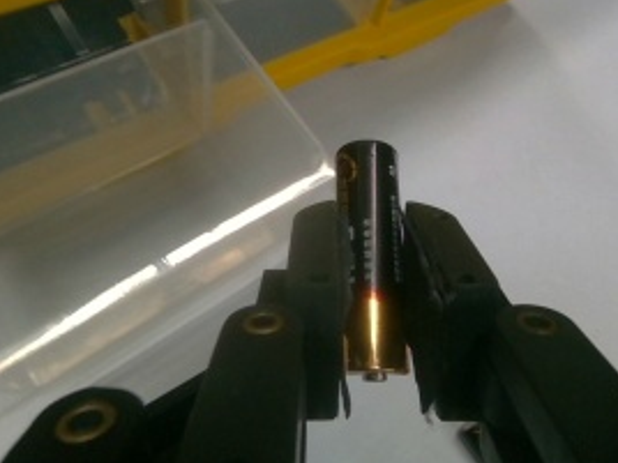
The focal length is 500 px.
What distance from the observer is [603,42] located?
35.5 cm

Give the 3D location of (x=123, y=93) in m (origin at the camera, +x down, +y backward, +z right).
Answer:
(-0.049, -0.179, -0.066)

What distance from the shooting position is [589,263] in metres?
0.281

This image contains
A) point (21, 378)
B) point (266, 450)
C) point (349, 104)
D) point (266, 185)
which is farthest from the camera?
point (349, 104)

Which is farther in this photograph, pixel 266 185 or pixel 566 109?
pixel 566 109

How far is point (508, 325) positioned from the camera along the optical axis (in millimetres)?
69

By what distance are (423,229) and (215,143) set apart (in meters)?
0.194

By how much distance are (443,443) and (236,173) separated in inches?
6.48

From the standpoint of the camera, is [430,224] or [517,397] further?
[430,224]

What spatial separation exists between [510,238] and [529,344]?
0.229 metres

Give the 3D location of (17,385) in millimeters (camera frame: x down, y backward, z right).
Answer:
(38, -125, -72)

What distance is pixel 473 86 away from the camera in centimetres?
31.6

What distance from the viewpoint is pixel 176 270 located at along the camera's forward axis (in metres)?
0.140

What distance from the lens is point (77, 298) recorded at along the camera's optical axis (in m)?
0.225

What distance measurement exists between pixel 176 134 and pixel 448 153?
157mm

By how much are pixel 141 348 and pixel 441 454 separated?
0.142 m

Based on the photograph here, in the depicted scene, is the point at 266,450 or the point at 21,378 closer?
the point at 266,450

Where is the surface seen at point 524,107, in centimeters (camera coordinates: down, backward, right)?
(-8.1, -31.8, 14.0)

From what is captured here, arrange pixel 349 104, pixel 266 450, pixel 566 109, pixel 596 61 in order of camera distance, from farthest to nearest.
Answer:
pixel 596 61 → pixel 566 109 → pixel 349 104 → pixel 266 450

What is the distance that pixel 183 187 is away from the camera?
25.3cm

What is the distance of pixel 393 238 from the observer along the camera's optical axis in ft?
0.303

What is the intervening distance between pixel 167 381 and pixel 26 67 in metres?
0.158

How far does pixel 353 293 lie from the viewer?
0.303 feet
